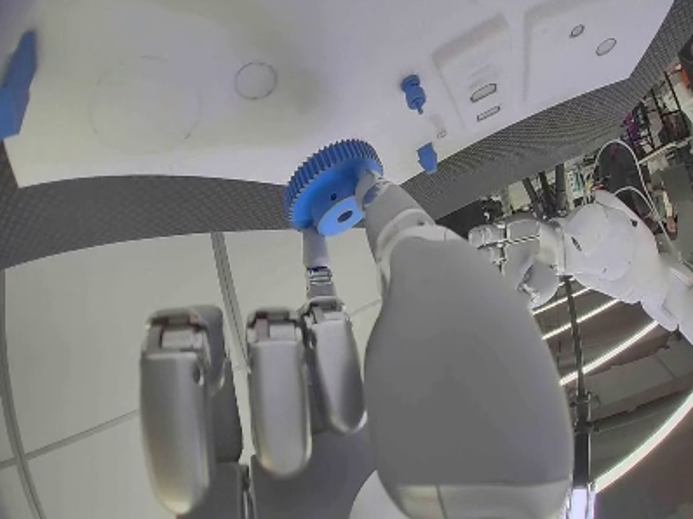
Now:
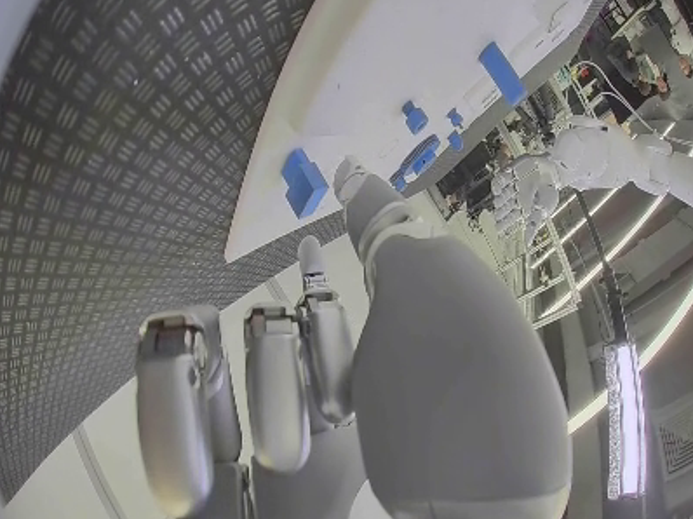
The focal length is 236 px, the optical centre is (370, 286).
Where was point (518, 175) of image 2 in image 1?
[511, 236]
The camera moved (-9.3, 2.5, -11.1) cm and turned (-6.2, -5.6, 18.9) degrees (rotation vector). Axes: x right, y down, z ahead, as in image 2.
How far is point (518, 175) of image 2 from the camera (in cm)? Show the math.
Match in image 1: (511, 236)
Lens distortion: too large to triangulate
Estimated depth ~ 36.0 cm
